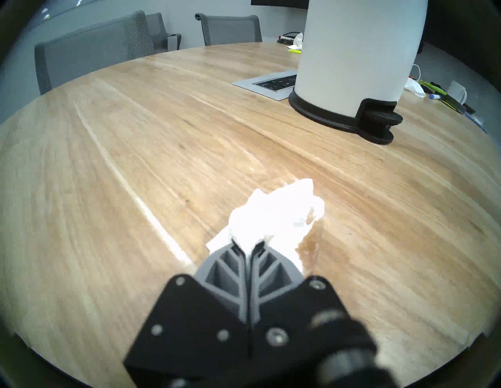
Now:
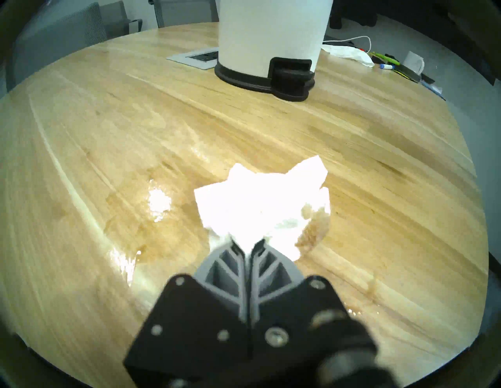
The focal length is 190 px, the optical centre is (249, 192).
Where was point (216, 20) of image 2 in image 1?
[259, 40]
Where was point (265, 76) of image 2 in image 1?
[353, 116]
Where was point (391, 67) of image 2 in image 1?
[439, 97]
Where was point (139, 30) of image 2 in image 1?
[180, 45]
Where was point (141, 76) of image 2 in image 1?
[212, 103]
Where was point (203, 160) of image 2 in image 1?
[323, 223]
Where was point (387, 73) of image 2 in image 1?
[436, 103]
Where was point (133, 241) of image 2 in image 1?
hidden
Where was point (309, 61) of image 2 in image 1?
[395, 103]
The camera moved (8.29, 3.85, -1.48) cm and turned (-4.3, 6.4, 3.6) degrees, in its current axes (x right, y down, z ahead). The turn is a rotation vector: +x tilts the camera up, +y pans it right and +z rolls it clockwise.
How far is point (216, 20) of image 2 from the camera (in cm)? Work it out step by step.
In image 1: (259, 40)
Lens distortion: too large to triangulate
Estimated depth ≈ 98.1 cm
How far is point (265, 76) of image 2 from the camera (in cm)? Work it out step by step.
In image 1: (353, 116)
Lens distortion: too large to triangulate
Estimated depth ≈ 26.5 cm
